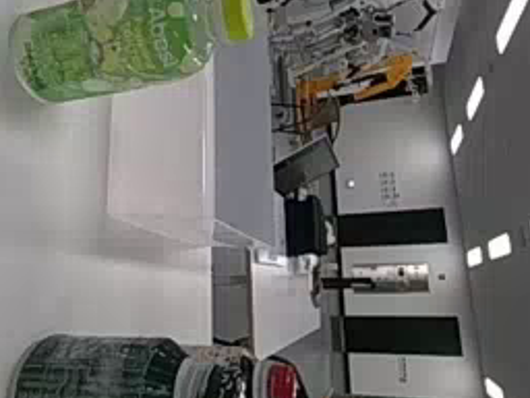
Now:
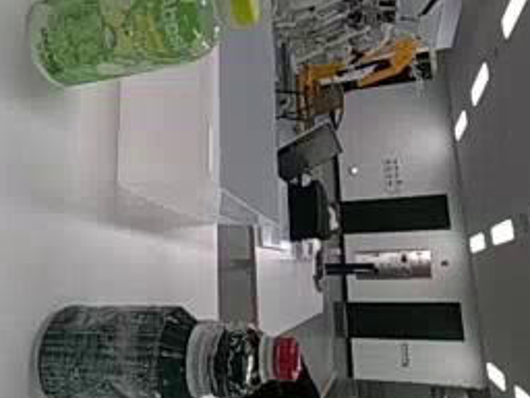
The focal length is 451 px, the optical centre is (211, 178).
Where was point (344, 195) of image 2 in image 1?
[341, 209]
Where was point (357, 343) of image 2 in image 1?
[354, 357]
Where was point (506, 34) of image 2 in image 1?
[500, 50]
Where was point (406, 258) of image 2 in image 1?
[403, 271]
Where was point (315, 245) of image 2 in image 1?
[312, 260]
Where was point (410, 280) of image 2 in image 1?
[408, 294]
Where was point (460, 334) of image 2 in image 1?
[458, 349]
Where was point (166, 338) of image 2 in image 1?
[152, 374]
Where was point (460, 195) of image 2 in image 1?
[457, 209]
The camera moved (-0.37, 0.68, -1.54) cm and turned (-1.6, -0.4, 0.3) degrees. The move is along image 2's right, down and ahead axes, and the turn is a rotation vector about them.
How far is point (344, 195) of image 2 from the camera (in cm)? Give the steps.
Same point in image 1: (341, 209)
Lens distortion: small
Without the rotation = (341, 209) rotated by (1.6, 0.4, -0.3) degrees = (344, 196)
Disparity in y = 196 − 195 = 1 px, too small to triangulate
Depth ≈ 713.7 cm
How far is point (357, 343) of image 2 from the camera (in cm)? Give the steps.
Same point in image 1: (354, 357)
Lens distortion: small
Without the rotation = (354, 357) rotated by (1.6, 0.4, -0.3) degrees = (357, 342)
Disparity in y = 342 − 343 = -1 px, too small to triangulate
Depth ≈ 711.0 cm
